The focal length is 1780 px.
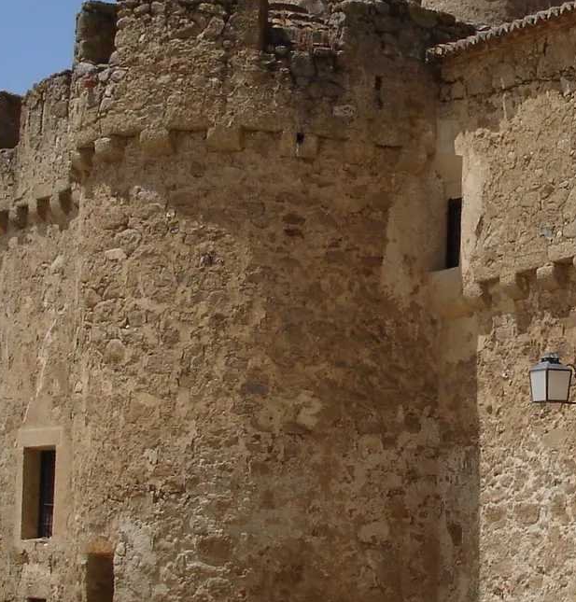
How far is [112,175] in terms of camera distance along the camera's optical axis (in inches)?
621

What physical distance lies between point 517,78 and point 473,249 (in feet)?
4.88

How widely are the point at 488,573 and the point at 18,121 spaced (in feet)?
27.0

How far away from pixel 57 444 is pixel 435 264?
14.3 ft

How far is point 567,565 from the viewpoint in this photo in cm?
1371

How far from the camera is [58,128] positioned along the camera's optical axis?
1851 cm

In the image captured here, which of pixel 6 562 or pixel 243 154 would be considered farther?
pixel 6 562

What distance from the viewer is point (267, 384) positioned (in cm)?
1493

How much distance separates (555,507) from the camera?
1390cm

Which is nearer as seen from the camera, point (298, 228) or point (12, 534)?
point (298, 228)

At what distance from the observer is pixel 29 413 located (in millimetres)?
18289

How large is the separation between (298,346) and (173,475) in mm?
1496

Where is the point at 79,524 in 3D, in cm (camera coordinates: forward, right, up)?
(1568, -181, -195)

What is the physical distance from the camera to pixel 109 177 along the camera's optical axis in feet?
51.8

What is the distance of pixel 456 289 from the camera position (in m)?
15.3

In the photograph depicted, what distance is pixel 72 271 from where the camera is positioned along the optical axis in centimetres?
1775

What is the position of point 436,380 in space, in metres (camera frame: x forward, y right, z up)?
(15.51, 1.29, -0.69)

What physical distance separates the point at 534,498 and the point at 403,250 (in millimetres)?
2663

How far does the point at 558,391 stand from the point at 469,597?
89.5 inches

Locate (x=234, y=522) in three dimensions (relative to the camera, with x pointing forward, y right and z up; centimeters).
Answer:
(1472, -44, -182)
